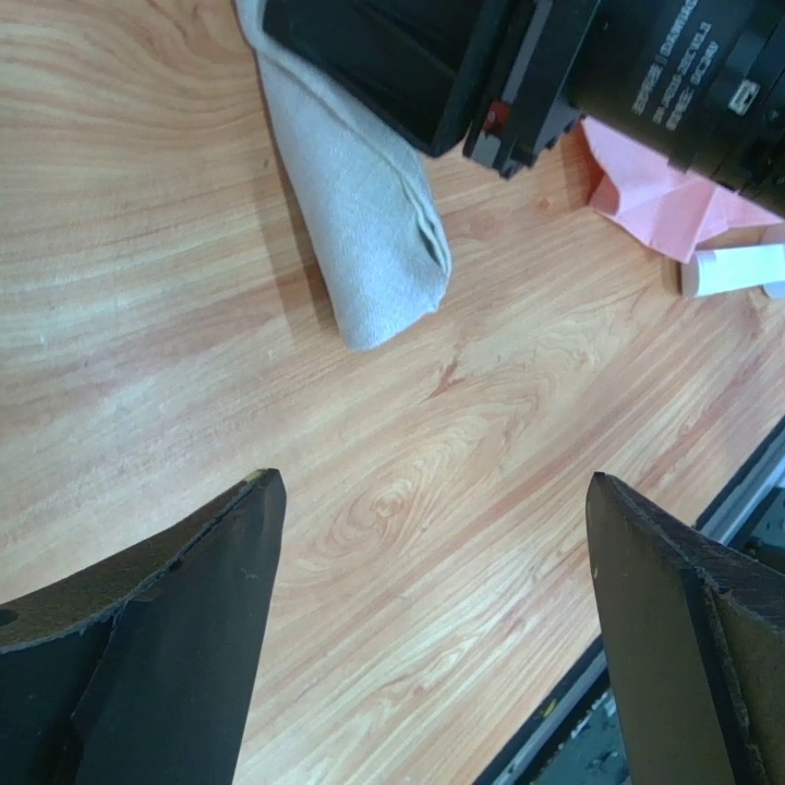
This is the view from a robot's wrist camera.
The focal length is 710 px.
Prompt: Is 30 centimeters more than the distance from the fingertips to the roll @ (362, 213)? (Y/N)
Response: Y

